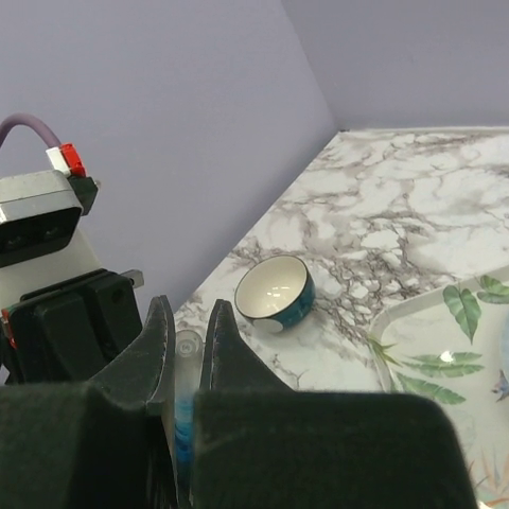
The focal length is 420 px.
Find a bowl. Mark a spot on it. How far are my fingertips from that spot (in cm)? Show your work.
Where the fingertips would meet: pixel (197, 312), depth ≈ 14.9 cm
Bowl: pixel (277, 291), depth ≈ 61.2 cm
Ahead = object depth − fingertip depth = 61.2 − 14.9 = 46.3 cm
Right of the fingertips ≈ 9.7 cm
Down from the fingertips ≈ 3.1 cm
Straight-line distance = √(ahead² + right² + down²) = √(46.3² + 9.7² + 3.1²) = 47.4 cm
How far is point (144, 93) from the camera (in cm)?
67.8
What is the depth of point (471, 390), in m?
0.413
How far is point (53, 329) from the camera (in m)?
0.191
